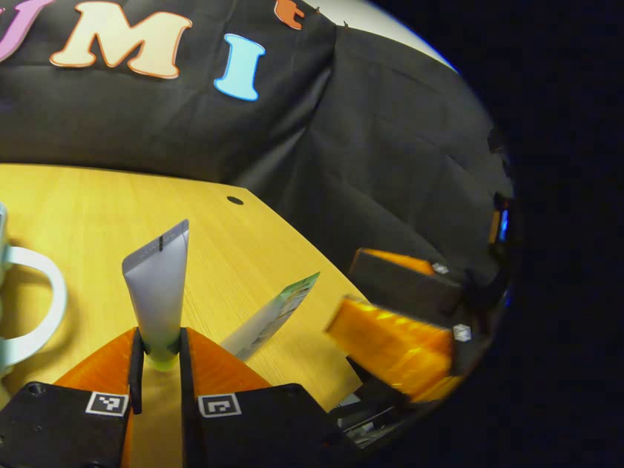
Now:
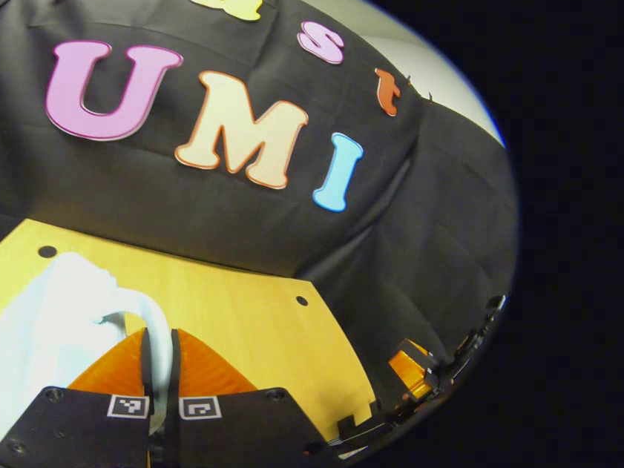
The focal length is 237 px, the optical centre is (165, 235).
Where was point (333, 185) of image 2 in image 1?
[236, 75]
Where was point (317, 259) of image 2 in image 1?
[247, 161]
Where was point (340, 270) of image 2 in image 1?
[281, 176]
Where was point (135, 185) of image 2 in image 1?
[16, 98]
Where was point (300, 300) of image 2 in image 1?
[232, 199]
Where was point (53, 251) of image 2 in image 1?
out of view
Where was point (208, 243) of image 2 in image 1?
[103, 147]
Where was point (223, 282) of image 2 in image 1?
[124, 183]
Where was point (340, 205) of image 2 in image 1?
[250, 94]
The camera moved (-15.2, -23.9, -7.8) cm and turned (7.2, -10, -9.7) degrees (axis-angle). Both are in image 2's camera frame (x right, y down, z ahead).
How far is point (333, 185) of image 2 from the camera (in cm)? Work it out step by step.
Match in image 1: (236, 75)
Lens distortion: too large to triangulate
Depth by eye ≈ 62.9 cm
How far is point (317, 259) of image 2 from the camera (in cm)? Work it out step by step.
Match in image 1: (247, 161)
Lens distortion: too large to triangulate
Depth by eye ≈ 79.7 cm
